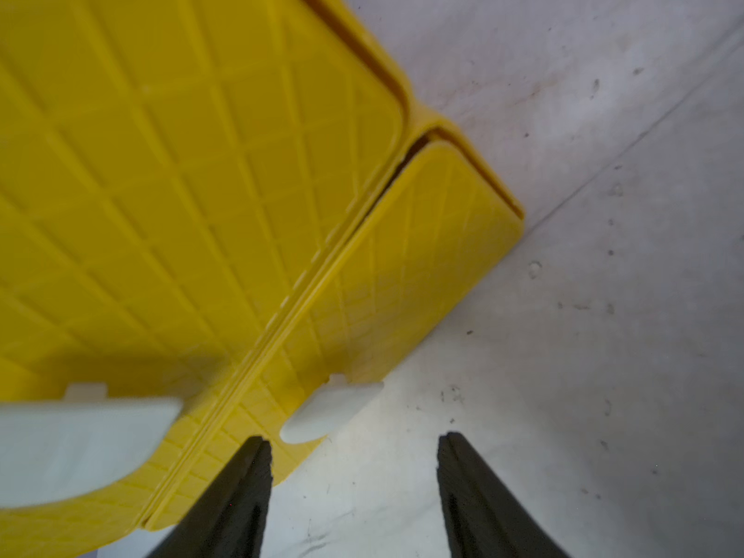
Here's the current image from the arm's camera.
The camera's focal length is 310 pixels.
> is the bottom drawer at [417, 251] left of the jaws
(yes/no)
no
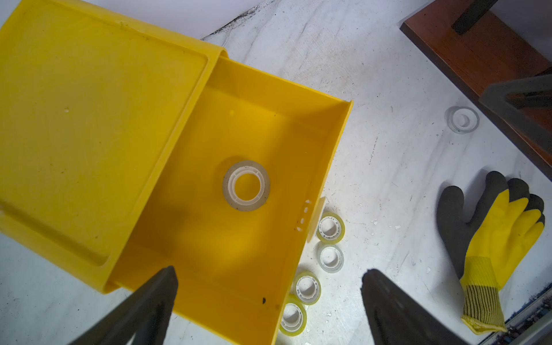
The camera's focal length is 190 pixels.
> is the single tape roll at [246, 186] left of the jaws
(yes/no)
yes
